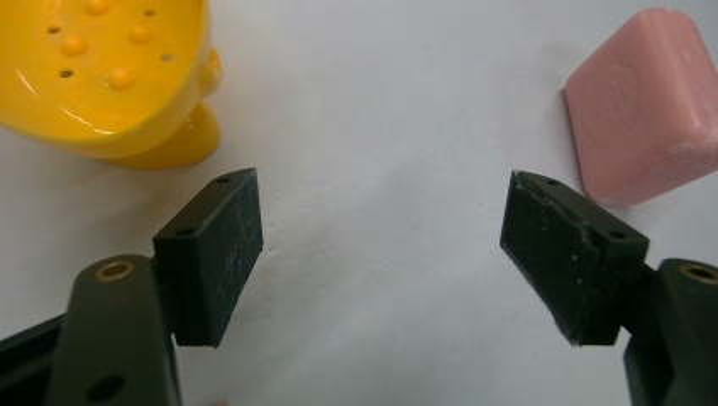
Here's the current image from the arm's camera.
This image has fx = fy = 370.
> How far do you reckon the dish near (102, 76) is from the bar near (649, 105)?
20.4 cm.
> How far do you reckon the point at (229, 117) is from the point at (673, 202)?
21.9 cm.
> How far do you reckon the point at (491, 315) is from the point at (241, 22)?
17.3 cm.
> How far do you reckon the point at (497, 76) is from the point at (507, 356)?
14.1 cm.
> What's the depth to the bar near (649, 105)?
14.4 cm.
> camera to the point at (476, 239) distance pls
15.2 cm.
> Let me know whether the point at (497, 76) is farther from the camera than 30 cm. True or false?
False.
